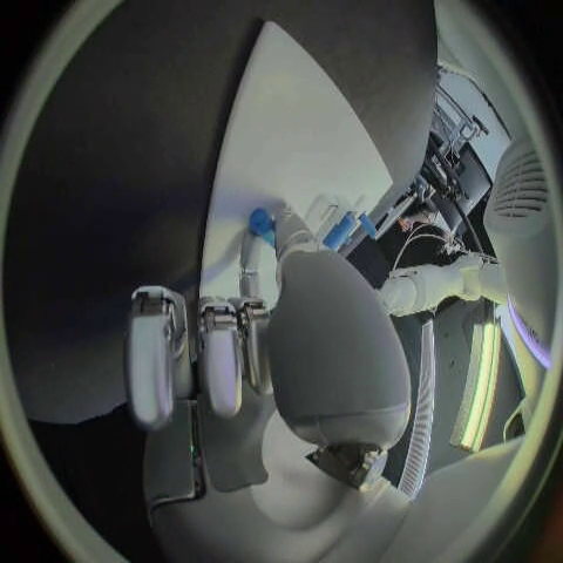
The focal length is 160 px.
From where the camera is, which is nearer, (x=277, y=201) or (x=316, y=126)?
(x=316, y=126)

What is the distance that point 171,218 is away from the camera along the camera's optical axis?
7.3 centimetres

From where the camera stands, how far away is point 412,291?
0.353 meters

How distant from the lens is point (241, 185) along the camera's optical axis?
86 mm

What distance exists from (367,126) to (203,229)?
15.8cm

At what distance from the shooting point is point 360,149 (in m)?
0.127

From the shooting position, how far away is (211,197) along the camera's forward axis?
0.080 metres

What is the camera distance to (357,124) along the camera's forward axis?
3.87 inches

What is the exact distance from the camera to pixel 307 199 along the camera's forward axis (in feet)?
0.460

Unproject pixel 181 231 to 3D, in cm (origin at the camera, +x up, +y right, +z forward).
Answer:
(2.4, -5.9, 8.3)

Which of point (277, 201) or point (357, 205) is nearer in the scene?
point (277, 201)

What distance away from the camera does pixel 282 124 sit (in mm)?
71

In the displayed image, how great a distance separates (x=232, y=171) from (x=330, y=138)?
0.077 metres

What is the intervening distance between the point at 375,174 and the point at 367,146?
8.4 centimetres

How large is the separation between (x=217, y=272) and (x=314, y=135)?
0.386ft

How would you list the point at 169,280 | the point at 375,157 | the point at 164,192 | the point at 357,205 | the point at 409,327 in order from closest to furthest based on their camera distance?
1. the point at 164,192
2. the point at 169,280
3. the point at 375,157
4. the point at 357,205
5. the point at 409,327

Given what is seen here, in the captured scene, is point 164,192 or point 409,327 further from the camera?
point 409,327

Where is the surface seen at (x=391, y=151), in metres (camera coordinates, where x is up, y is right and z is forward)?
(0.152, 0.166, 0.167)

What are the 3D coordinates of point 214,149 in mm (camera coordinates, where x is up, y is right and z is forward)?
(50, -31, 62)

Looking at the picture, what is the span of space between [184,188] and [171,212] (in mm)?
14

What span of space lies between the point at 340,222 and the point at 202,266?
0.514ft

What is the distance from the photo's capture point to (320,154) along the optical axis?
4.11 inches

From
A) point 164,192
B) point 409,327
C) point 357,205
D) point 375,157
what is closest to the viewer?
point 164,192
